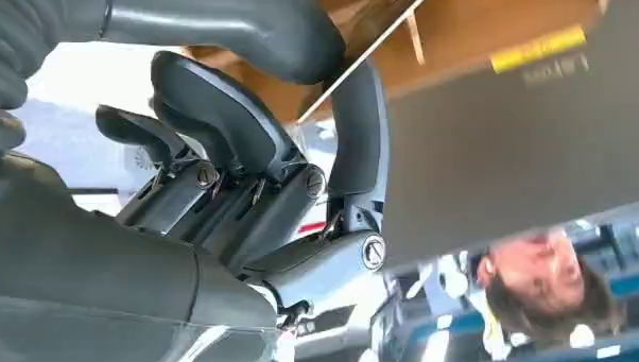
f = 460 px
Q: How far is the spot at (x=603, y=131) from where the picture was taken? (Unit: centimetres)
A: 32.5 cm
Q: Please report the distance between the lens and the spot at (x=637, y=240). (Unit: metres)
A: 5.127 m
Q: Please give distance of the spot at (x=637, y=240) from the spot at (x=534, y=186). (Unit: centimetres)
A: 597.5 cm
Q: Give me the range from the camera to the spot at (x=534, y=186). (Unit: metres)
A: 0.334 m
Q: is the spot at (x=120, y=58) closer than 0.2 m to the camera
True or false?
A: false
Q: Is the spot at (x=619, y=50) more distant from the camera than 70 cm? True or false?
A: false
